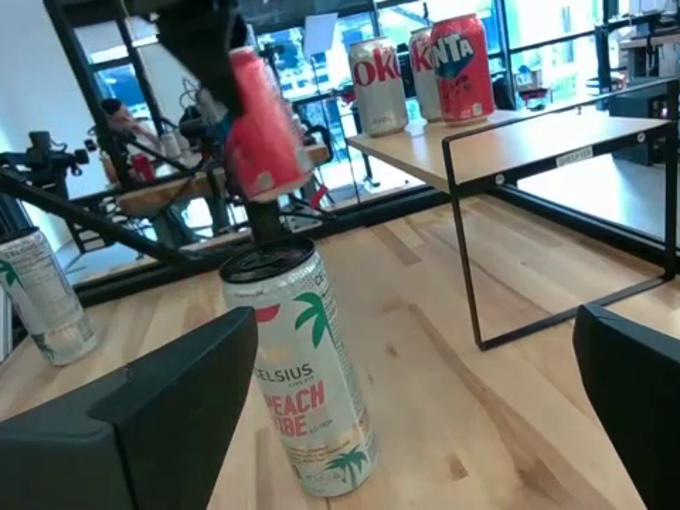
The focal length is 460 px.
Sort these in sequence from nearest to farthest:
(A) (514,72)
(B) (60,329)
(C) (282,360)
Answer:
(C) (282,360) → (B) (60,329) → (A) (514,72)

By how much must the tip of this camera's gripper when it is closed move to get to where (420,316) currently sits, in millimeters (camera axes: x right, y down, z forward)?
(62, 44, 351)

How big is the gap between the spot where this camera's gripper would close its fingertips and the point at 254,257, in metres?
0.162

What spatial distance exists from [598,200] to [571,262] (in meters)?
2.367

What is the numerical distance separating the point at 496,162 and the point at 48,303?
1.751ft

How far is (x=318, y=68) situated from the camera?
2.928 meters

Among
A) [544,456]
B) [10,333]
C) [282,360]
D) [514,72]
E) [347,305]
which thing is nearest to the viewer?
[282,360]

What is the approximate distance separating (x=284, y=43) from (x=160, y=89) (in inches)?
37.57

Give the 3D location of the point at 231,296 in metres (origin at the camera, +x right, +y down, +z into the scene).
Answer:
(-0.054, 0.021, 0.237)

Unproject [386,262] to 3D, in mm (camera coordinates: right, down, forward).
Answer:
(63, 10, 605)

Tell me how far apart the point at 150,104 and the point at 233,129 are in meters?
2.058

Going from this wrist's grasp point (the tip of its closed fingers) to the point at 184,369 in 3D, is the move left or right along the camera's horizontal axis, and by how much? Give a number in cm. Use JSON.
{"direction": "left", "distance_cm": 4.4}

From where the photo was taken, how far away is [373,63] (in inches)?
23.62

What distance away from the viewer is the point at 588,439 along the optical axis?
0.892 feet

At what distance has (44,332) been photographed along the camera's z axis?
0.575 m

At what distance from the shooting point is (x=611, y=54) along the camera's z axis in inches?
114.17

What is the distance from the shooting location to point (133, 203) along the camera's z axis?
83.39 inches

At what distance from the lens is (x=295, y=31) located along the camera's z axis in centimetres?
285.3

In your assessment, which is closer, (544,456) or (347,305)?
(544,456)

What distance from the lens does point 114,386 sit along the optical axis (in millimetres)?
69

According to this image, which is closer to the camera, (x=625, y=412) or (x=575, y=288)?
(x=625, y=412)

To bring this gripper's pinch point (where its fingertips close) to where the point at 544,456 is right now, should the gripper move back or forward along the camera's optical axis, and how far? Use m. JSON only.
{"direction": "forward", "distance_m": 0.162}

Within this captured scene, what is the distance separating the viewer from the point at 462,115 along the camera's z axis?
549 mm

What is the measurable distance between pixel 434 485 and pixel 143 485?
25.3 cm

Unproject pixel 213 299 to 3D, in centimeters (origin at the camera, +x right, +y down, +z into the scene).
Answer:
(-16.9, 6.0, 63.8)
